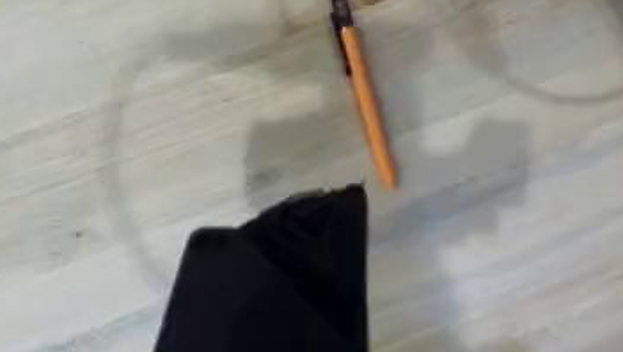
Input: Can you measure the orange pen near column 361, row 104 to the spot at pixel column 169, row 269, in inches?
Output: ~6.8 in
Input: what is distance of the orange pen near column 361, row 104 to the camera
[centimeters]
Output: The camera is 43.7 cm from the orange pen near column 361, row 104.
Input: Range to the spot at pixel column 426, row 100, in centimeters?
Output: 44.4 cm.
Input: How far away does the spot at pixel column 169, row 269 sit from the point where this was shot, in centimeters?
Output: It's about 45.5 cm away.
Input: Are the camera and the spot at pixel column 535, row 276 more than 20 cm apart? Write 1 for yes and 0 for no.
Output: 1
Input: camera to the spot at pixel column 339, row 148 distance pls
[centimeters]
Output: I'd estimate 44.6 cm.
